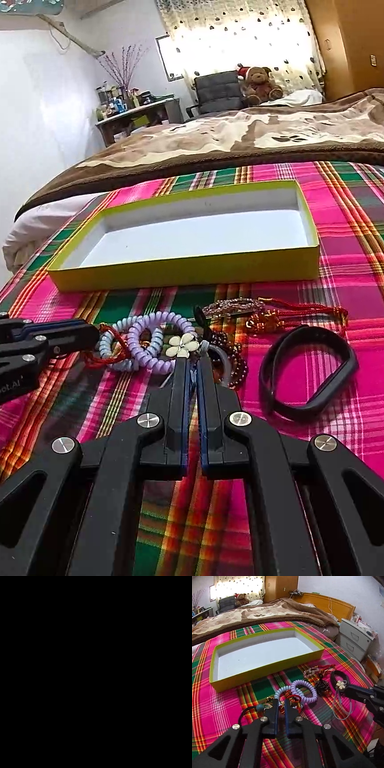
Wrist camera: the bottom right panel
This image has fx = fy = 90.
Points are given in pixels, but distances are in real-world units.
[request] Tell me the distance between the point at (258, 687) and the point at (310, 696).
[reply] 103 mm
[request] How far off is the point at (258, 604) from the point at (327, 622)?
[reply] 1937 mm
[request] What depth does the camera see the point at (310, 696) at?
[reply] 166 mm
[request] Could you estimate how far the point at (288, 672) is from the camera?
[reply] 199 mm
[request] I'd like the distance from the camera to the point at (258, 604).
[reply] 1728 mm
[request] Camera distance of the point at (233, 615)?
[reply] 818 mm
